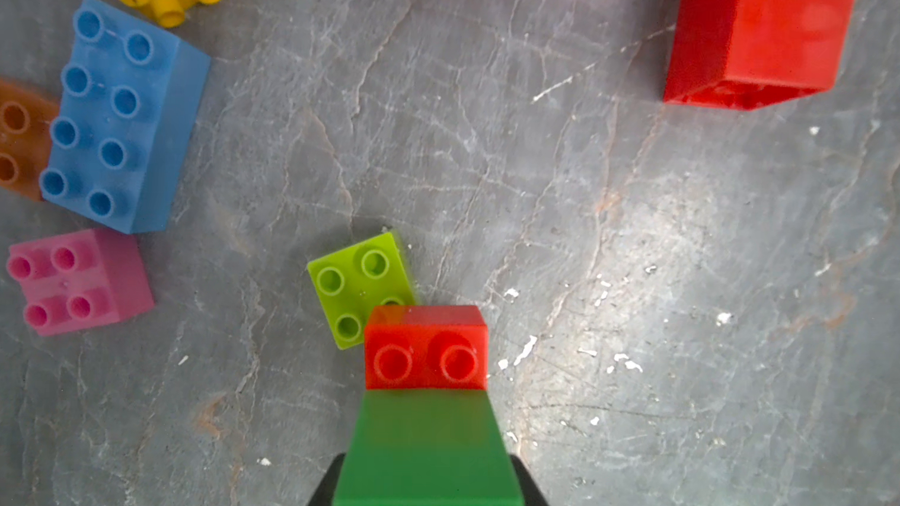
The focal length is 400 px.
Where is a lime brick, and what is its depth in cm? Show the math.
Pixel: (359, 281)
Edge pixels: (322, 307), (408, 274)
Span in pixels = sqrt((408 - 322)^2 + (307 - 274)^2) = 92 px
Physical span: about 3.1 cm
Distance from the camera = focal length * physical span / span in pixels = 400 * 3.1 / 92 = 13.5 cm
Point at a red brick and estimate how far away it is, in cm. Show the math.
Pixel: (424, 347)
Edge pixels: (364, 348), (487, 348)
Span in pixels = 487 - 364 = 123 px
Physical span: about 3.1 cm
Distance from the camera = focal length * physical span / span in pixels = 400 * 3.1 / 123 = 10.1 cm
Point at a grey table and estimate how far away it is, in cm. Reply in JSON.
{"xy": [664, 338], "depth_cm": 16.0}
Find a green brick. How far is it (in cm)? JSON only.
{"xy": [424, 461], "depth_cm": 7.5}
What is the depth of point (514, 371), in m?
0.163
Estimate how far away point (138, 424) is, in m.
0.170
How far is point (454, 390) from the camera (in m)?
0.100
